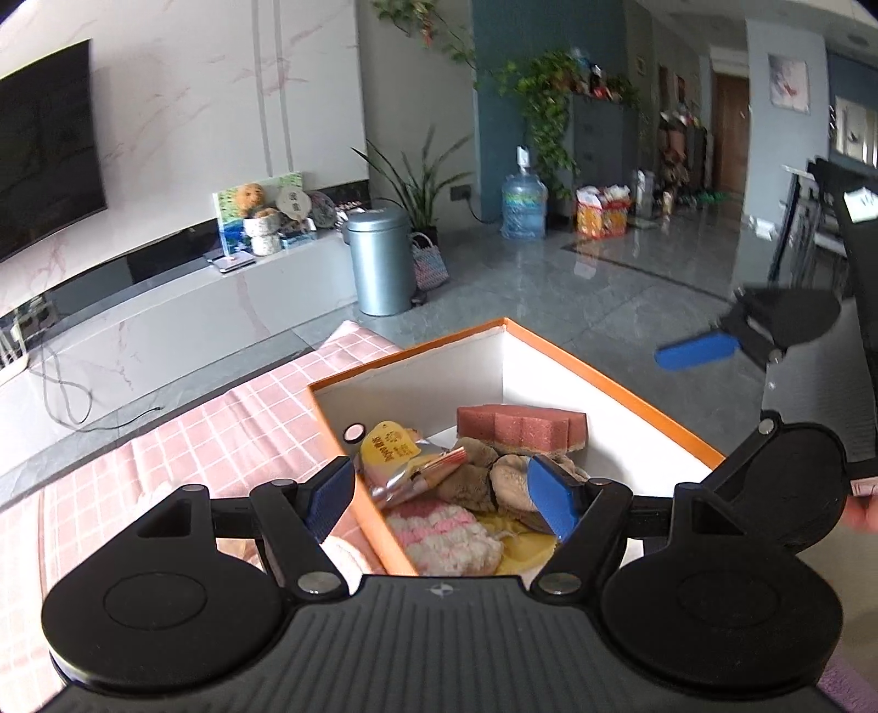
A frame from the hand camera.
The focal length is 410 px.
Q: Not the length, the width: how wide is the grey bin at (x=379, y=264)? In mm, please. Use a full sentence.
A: The physical width of the grey bin at (x=379, y=264) comes out to 236 mm.
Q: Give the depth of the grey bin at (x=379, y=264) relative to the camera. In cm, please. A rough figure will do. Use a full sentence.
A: In camera coordinates, the grey bin at (x=379, y=264) has a depth of 151 cm.
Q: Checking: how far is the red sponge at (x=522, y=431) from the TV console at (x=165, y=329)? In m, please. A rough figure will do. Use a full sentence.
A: A straight line from the red sponge at (x=522, y=431) to the TV console at (x=165, y=329) would be 1.39 m long.
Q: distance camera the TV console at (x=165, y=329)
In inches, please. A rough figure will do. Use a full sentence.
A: From where the picture was taken, the TV console at (x=165, y=329) is about 47 in away.
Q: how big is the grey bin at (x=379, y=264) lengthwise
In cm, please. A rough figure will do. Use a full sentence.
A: The length of the grey bin at (x=379, y=264) is about 43 cm.
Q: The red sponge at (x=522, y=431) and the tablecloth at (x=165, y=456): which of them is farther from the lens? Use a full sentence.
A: Checking the red sponge at (x=522, y=431) against the tablecloth at (x=165, y=456), the farther from the camera turns out to be the tablecloth.
